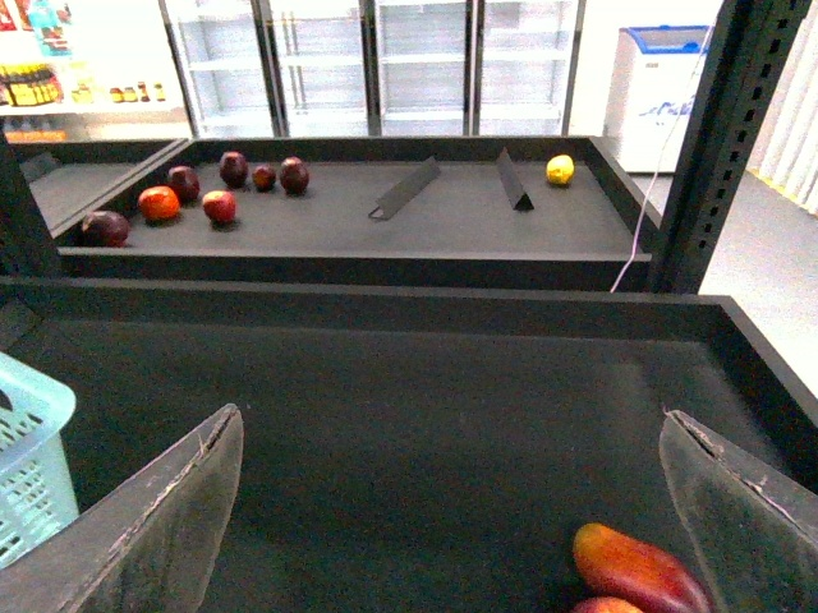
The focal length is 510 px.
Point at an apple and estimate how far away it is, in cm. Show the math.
Location: (219, 206)
Opposite edges: (219, 190), (219, 227)
Apparent size = 227 - 190 = 37 px
Actual size ≈ 8.4 cm
Depth = focal length × actual size / apparent size = 510 × 8.4 / 37 = 115.8 cm
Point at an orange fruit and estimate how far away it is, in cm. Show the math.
Location: (159, 202)
Opposite edges: (140, 205), (178, 201)
Apparent size = √((178 - 140)² + (205 - 201)²) = 38 px
Actual size ≈ 8.3 cm
Depth = focal length × actual size / apparent size = 510 × 8.3 / 38 = 111.4 cm
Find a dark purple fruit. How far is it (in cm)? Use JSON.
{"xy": [105, 229], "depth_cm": 102.5}
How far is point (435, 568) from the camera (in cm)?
48.4
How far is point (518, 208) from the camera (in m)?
1.199
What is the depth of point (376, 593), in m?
0.468
